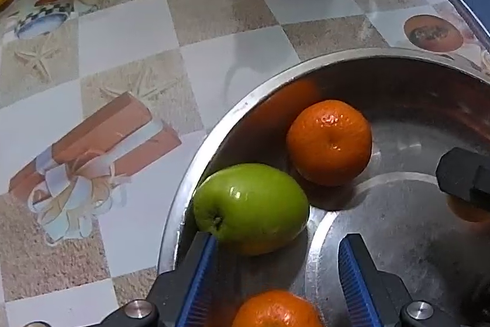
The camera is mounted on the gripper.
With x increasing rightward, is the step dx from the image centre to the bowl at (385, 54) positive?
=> yes
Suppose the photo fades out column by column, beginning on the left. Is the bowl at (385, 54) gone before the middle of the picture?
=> no
